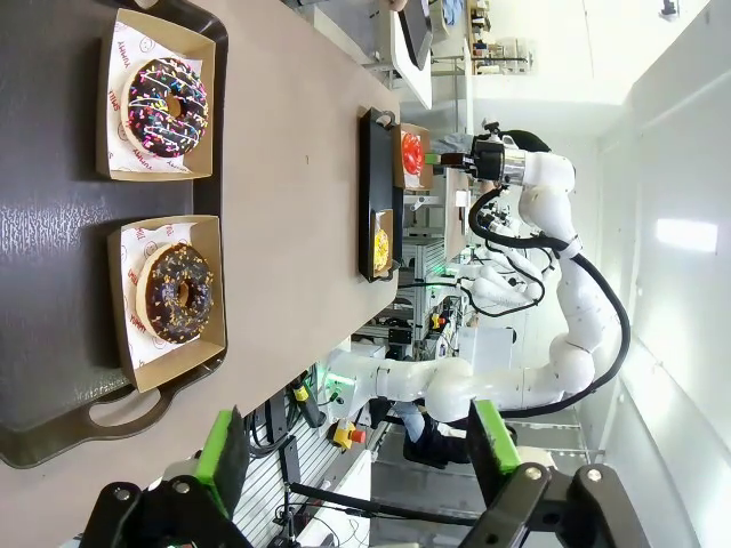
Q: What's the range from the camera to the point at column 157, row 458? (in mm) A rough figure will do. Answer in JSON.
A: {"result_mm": 367}
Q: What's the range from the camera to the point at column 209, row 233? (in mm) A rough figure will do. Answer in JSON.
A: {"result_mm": 399}
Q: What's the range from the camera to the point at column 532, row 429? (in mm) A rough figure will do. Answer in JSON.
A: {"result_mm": 4256}
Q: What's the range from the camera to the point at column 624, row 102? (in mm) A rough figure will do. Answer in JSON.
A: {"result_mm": 3106}
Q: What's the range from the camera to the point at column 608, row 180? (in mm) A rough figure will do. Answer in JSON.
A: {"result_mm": 3776}
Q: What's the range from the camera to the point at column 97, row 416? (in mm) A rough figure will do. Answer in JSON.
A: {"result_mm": 296}
